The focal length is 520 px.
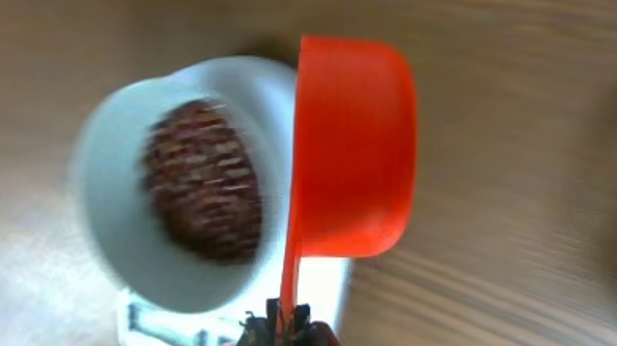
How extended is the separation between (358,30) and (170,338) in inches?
9.49

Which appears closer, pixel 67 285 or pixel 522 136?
pixel 522 136

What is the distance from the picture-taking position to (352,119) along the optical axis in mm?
114

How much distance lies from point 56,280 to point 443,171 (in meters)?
0.322

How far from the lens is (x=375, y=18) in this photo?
0.286 m

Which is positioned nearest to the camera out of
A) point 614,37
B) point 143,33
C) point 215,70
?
point 614,37

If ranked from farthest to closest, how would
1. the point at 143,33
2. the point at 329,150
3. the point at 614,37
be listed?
the point at 143,33 > the point at 614,37 > the point at 329,150

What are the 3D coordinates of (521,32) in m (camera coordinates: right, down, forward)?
(0.108, -0.072, 0.260)

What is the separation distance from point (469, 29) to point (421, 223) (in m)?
0.109

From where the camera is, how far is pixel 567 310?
273 mm

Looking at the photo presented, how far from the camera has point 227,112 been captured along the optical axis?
27.3cm

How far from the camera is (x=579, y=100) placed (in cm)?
25.5

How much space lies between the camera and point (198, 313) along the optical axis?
0.255 meters

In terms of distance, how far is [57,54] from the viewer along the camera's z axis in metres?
0.377

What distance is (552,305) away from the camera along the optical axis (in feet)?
0.904

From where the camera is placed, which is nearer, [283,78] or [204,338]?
[283,78]

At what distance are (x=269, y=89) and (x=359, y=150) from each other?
169 mm

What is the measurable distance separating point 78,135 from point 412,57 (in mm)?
253

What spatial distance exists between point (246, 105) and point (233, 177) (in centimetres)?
4.0

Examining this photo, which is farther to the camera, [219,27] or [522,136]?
[219,27]

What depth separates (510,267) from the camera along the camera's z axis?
0.280 meters

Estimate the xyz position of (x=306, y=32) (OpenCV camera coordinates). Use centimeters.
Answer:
(-0.1, -8.4, 30.2)

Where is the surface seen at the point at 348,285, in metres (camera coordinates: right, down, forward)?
(0.025, 0.069, 0.318)
